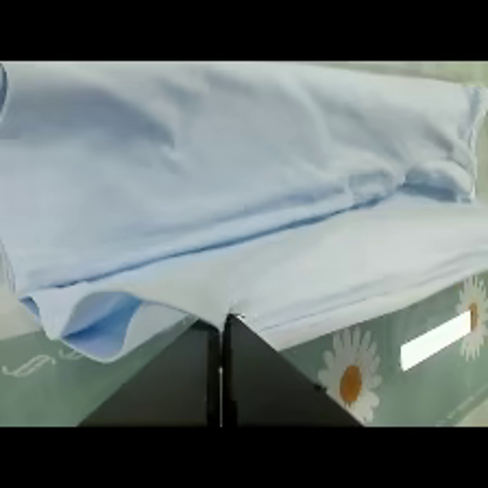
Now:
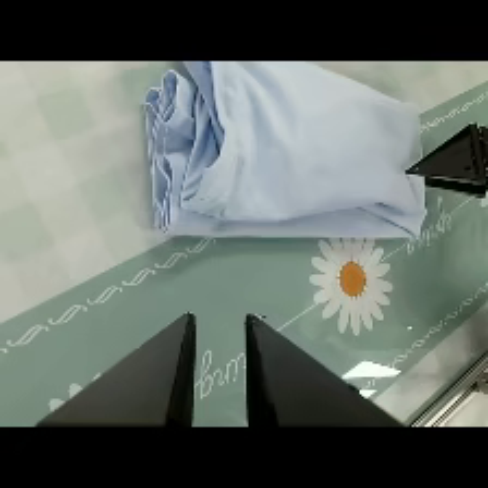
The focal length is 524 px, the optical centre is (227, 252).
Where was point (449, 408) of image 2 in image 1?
out of view
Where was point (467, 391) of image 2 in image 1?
out of view
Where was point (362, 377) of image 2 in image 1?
out of view
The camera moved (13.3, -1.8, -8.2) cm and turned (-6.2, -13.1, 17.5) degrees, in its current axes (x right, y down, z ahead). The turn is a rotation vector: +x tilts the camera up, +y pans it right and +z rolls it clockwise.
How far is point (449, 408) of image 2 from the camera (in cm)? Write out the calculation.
Match in image 1: out of view, so can't triangulate
Depth ≈ 62.6 cm
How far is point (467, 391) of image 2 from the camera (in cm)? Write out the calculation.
Match in image 1: out of view, so can't triangulate
Depth ≈ 64.5 cm
